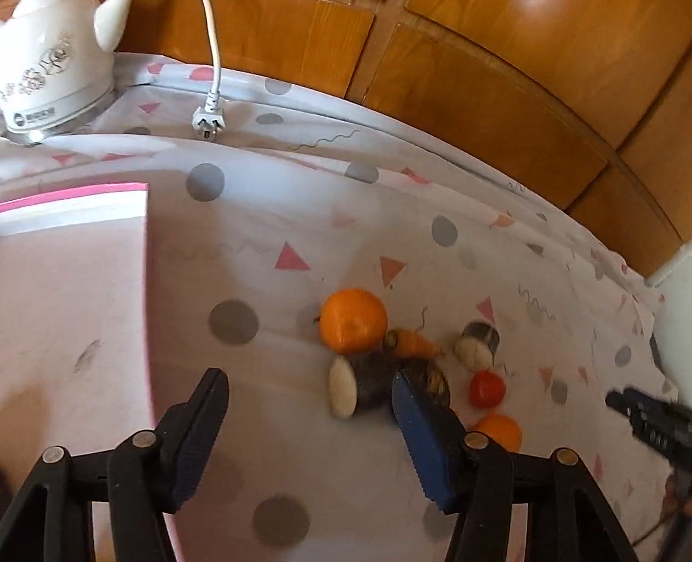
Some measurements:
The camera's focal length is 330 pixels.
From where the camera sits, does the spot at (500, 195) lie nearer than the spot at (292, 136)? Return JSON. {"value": false}
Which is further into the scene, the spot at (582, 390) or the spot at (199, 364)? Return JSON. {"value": "spot at (582, 390)"}
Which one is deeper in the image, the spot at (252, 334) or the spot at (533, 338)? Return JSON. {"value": "spot at (533, 338)"}
